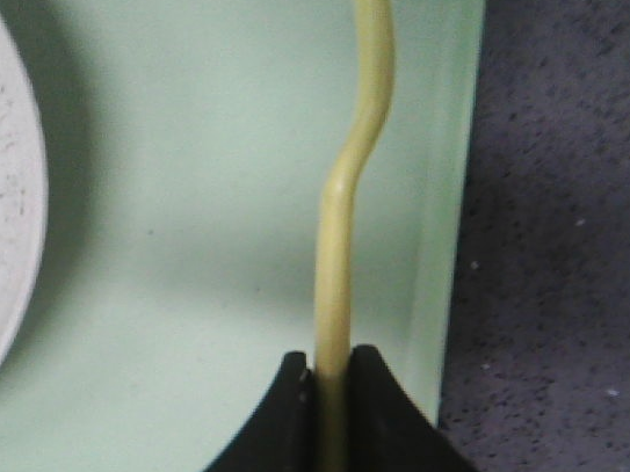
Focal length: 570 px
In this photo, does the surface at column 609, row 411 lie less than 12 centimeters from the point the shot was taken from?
no
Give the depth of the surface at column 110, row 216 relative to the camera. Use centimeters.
18.6 centimeters
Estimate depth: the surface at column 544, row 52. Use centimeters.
19.3 centimeters
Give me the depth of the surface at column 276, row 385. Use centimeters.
9.8 centimeters
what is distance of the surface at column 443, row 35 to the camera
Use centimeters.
18.7 centimeters
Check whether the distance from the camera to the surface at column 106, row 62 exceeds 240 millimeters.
no
